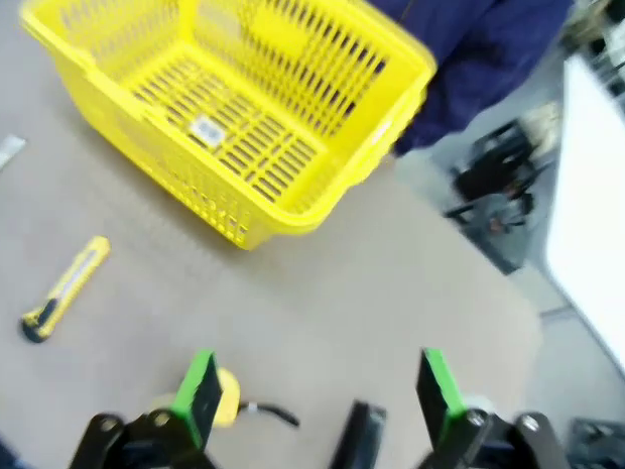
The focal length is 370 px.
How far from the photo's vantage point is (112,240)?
366mm

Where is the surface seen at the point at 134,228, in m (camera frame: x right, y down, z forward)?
(-0.200, -0.008, 0.379)

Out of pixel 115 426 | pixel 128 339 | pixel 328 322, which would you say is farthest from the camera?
pixel 328 322

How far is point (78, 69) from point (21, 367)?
30.7cm

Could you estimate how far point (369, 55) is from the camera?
361 millimetres

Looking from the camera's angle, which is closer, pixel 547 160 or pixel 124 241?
pixel 124 241

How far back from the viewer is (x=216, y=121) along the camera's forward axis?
0.452 metres

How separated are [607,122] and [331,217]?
1387 millimetres

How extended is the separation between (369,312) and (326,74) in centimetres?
29.2

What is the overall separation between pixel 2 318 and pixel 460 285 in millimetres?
596

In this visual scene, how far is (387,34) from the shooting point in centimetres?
33.6

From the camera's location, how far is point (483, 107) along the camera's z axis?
57.1cm

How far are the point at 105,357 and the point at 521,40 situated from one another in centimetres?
68.4

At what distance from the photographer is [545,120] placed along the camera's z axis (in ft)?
4.921

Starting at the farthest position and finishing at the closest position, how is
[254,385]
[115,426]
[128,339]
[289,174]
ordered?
[289,174], [254,385], [128,339], [115,426]

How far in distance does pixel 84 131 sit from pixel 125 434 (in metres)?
0.434

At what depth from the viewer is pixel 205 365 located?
119 millimetres

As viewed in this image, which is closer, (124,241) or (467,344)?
(124,241)

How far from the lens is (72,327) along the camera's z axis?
1.055 feet

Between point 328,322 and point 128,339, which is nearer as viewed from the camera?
point 128,339

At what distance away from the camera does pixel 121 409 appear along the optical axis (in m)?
0.313

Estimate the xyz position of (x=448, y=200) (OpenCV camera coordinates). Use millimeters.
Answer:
(706, -181, 1818)

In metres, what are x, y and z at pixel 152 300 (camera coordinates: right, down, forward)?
(-0.171, 0.069, 0.362)
